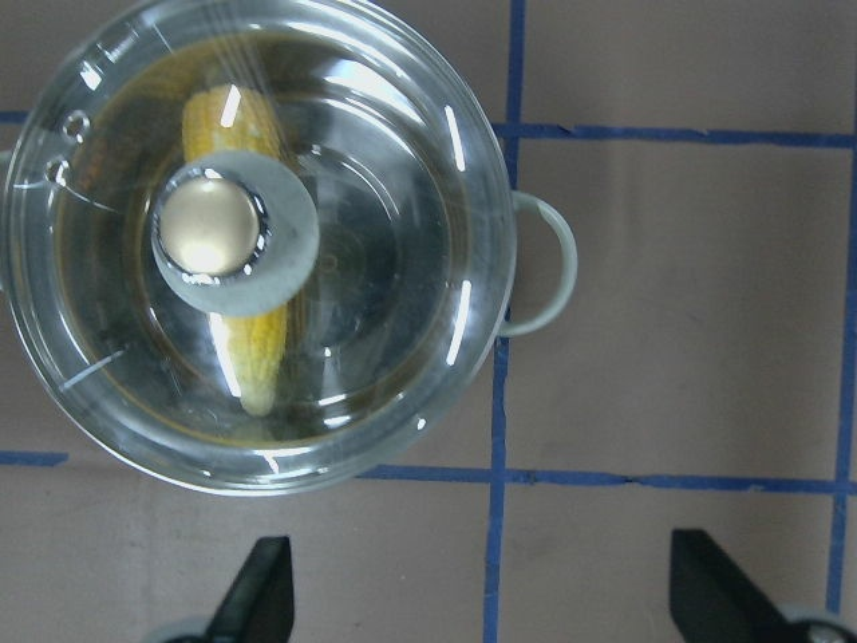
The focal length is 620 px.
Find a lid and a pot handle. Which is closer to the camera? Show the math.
Lid: pixel (390, 240), depth ≈ 38.2 cm
Pot handle: pixel (548, 261), depth ≈ 42.1 cm
Depths: 38.2 < 42.1
Closer: lid
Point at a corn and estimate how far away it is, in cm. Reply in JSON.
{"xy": [256, 355], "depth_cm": 32.5}
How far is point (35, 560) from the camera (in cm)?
43.5
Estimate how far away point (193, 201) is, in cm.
23.7
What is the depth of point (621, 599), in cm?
42.8
